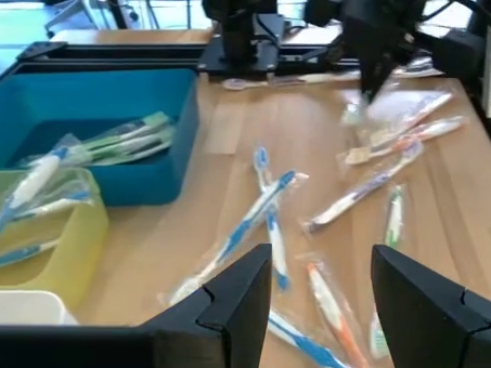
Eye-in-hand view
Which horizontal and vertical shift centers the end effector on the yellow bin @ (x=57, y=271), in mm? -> Left 194 mm, down 94 mm.
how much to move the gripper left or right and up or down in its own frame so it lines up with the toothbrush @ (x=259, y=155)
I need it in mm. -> Left 45 mm, down 40 mm.
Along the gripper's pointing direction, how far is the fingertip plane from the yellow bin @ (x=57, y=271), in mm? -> 143 mm.
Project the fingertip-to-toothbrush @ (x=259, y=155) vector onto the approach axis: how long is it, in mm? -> 316 mm.
